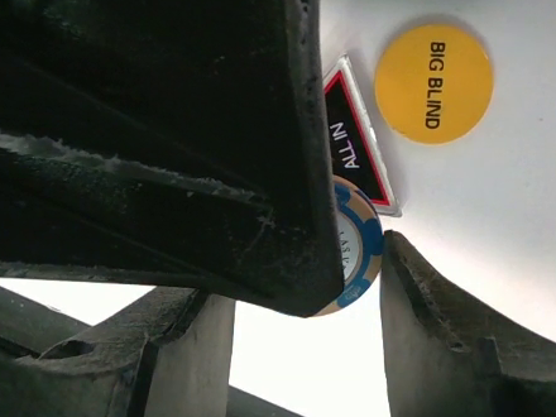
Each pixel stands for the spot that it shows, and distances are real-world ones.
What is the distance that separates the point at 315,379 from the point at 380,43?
15.0 centimetres

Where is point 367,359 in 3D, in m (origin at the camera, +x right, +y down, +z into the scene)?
(0.041, 0.068, 0.247)

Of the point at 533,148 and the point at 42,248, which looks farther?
the point at 533,148

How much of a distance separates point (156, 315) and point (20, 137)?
0.123ft

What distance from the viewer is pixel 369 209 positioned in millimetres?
140

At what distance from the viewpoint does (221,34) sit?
0.065 metres

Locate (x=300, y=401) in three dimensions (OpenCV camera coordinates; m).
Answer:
(0.011, 0.088, 0.253)

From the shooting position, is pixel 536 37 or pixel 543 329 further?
pixel 543 329

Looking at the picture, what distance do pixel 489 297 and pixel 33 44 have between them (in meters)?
0.219

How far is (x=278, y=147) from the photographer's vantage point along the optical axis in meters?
0.079

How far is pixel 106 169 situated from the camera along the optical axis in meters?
0.075

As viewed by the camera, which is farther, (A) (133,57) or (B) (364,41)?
(B) (364,41)

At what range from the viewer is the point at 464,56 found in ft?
0.688

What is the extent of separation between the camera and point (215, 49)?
0.066 meters

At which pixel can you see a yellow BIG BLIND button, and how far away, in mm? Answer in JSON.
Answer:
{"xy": [435, 84], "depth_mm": 213}

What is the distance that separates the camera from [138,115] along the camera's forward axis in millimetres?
72

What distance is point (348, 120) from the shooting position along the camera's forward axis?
215 mm

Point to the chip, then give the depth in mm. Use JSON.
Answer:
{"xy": [362, 255], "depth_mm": 143}
